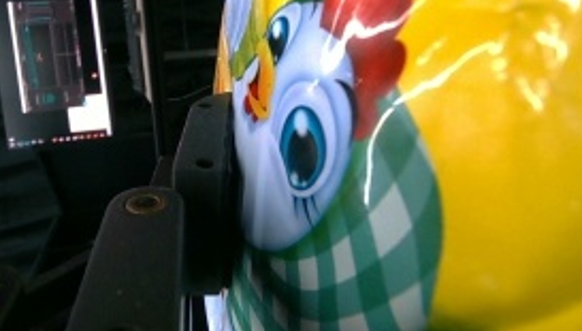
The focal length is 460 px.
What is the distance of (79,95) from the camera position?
1.737 meters

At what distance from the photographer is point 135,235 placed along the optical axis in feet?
0.235

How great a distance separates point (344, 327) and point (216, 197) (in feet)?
0.111

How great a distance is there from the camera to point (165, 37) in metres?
1.759

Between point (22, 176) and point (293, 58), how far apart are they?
102.38 inches

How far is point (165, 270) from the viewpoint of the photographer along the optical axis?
66 mm

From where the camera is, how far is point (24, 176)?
228.2 cm

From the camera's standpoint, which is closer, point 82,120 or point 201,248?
point 201,248

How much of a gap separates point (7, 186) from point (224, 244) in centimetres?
261.6

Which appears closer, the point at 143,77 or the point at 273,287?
the point at 273,287

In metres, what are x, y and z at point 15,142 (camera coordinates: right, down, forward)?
(-1.078, -0.090, 1.735)

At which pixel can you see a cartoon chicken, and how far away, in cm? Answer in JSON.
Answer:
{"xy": [310, 135], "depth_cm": 7.1}

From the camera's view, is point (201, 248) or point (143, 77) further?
point (143, 77)

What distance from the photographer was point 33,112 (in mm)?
1718

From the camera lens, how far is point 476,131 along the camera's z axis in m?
0.051

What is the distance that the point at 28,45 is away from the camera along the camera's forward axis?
1.657 metres

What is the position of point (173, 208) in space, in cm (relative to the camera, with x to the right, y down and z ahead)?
(-2.0, 0.7, 7.9)
